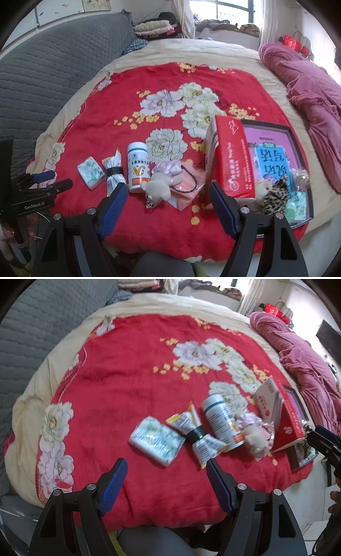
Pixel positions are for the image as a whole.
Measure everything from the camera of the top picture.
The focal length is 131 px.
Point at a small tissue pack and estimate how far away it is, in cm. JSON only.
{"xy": [90, 171], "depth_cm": 28.2}
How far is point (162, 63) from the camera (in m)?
0.684
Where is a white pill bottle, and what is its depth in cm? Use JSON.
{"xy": [137, 169], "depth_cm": 26.0}
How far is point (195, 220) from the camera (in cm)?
21.3
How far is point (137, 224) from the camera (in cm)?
22.1
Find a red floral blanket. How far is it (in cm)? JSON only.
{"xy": [128, 102], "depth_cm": 46.2}
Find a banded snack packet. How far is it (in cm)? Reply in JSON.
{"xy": [112, 170], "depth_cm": 27.5}
